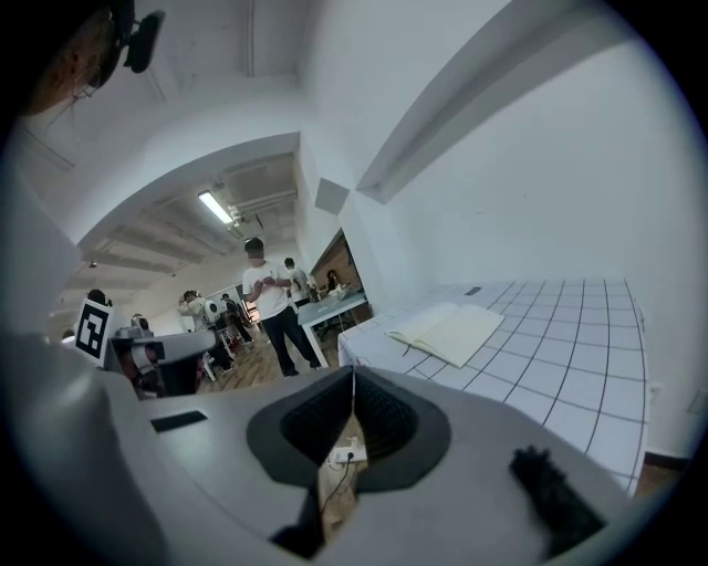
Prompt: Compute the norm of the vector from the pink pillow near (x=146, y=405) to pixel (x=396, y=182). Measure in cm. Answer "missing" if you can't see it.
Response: missing

